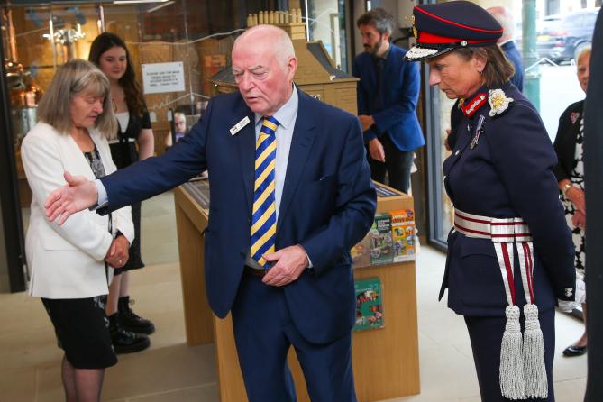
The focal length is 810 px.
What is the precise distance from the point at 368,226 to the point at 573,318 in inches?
103

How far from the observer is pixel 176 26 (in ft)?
20.8

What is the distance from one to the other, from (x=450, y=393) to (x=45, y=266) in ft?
6.50

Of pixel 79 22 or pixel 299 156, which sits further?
pixel 79 22

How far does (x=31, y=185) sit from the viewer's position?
3.21m

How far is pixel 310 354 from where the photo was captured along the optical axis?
8.77ft

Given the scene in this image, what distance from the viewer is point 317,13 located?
650 cm

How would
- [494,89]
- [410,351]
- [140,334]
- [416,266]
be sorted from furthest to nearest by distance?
[416,266] > [140,334] > [410,351] > [494,89]

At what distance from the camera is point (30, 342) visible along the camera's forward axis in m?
4.99

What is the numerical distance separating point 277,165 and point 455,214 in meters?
0.59

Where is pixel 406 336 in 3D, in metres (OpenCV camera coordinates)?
(0.49, 0.64, 3.81)

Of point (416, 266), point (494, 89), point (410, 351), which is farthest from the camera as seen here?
point (416, 266)

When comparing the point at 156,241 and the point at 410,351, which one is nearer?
the point at 410,351

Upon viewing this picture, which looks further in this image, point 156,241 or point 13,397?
point 156,241

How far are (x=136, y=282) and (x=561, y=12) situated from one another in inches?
140

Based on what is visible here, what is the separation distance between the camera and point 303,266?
8.32ft

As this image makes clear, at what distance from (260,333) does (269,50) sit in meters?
0.94

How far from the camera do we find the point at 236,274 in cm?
258

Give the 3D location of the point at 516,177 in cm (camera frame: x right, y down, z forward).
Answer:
(60, -7, 227)

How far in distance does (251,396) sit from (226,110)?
0.97 metres

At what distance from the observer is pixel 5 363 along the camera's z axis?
15.2ft

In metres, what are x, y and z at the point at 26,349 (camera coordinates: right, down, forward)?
(-1.67, 0.90, 4.87)

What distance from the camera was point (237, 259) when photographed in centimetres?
257
